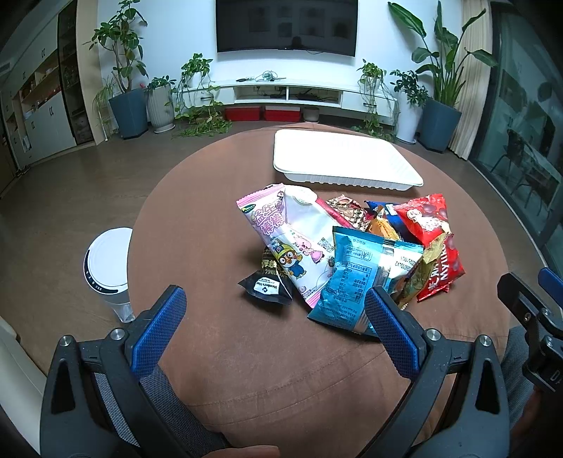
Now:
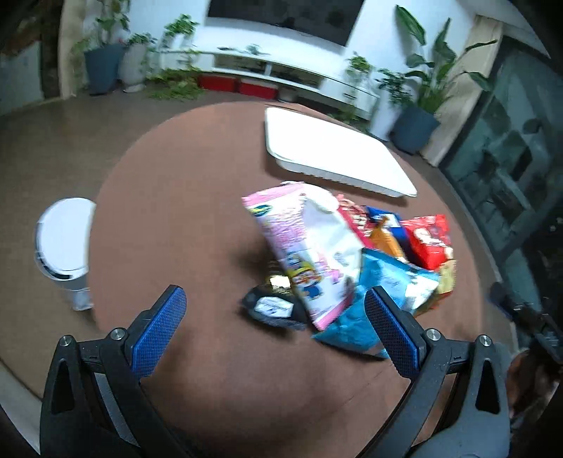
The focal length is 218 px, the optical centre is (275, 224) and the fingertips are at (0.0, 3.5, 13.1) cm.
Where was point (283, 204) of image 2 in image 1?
[265, 201]
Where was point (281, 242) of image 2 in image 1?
[264, 231]
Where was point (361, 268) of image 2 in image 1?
[335, 245]
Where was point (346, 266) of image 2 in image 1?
[332, 250]
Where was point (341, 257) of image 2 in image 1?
[326, 242]
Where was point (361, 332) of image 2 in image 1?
[342, 305]
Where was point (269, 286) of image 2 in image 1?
[262, 269]
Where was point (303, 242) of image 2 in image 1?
[280, 228]
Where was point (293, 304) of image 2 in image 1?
[280, 282]
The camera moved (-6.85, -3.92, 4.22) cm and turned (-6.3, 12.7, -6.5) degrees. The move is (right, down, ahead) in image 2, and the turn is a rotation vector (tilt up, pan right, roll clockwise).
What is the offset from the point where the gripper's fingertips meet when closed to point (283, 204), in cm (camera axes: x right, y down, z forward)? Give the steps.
Same point in image 1: (265, 201)
Lens distortion: small
Corrected for the turn = (265, 201) rotated by (6.3, -12.7, 6.5) degrees = (219, 171)
Shift in x = 219 - 283 = -64 px
Pixels from centre = 219 - 275 = -56 px
Depth = (focal length · move right - pixels from centre · move ahead) / shift = (218 · (-6.85) - (-56) · 4.22) / (-64) = (-1493.3 - (-236.32)) / (-64) = -1256.98 / (-64) = 19.6 cm
Right of the camera = (x - centre x) · depth / focal length = (283 - 275) · 19.6 / 218 = 0.7 cm
Down from the camera = (y - centre y) · depth / focal length = (204 - 224) · 19.6 / 218 = -1.8 cm
From the fingertips = (right, down, depth) - fingertips = (0.7, -1.8, 19.6) - (0.0, 3.5, 13.1) = (0.7, -5.3, 6.5) cm
Would closing now pinch that exact spot? no
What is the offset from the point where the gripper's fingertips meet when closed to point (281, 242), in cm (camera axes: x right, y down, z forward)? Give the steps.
Same point in image 1: (264, 231)
Lens distortion: small
Corrected for the turn = (264, 231) rotated by (6.3, -12.7, 6.5) degrees = (215, 203)
Shift in x = 215 - 281 = -66 px
Pixels from centre = 215 - 275 = -60 px
Depth = (focal length · move right - pixels from centre · move ahead) / shift = (218 · (-6.85) - (-60) · 4.22) / (-66) = (-1493.3 - (-253.2)) / (-66) = -1240.1 / (-66) = 18.8 cm
Right of the camera = (x - centre x) · depth / focal length = (281 - 275) · 18.8 / 218 = 0.5 cm
Down from the camera = (y - centre y) · depth / focal length = (242 - 224) · 18.8 / 218 = 1.6 cm
From the fingertips = (right, down, depth) - fingertips = (0.5, 1.6, 18.8) - (0.0, 3.5, 13.1) = (0.5, -1.9, 5.7) cm
Would closing now pinch that exact spot? no
